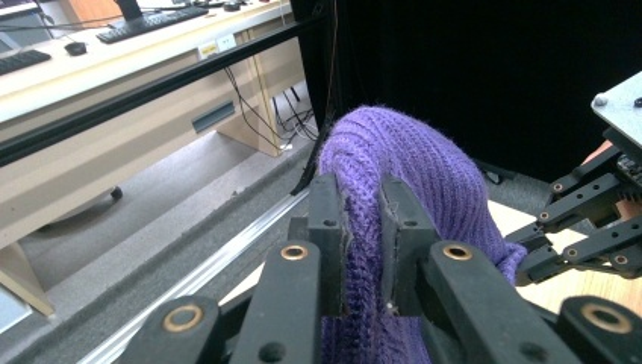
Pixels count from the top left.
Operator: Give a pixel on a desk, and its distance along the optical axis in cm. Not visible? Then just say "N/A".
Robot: column 114, row 69, 102.6 cm
